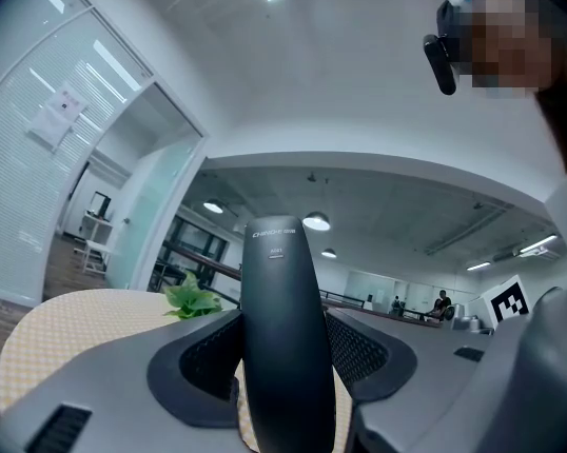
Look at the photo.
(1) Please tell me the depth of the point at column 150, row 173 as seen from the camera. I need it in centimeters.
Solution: Looks like 175.8 centimeters.
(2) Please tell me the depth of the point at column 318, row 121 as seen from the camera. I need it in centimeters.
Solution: Looks like 145.9 centimeters.
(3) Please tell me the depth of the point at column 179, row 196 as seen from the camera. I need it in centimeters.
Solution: Looks like 159.9 centimeters.
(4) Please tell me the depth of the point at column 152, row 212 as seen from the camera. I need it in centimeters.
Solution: Looks like 144.3 centimeters.
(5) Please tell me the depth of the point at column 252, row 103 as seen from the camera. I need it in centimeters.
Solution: Looks like 214.6 centimeters.
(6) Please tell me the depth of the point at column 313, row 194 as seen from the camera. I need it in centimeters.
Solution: Looks like 414.8 centimeters.
